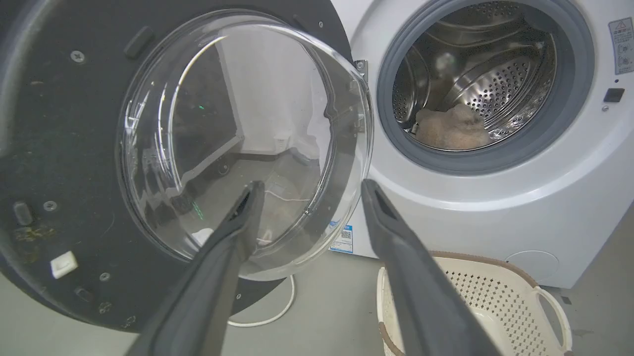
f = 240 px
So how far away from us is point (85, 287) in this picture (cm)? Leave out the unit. 19.0
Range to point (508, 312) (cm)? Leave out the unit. 49.8
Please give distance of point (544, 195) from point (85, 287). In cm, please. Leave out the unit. 68.9
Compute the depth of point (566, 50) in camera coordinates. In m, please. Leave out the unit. 0.356
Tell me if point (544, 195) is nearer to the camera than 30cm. no
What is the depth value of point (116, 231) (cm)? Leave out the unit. 19.8
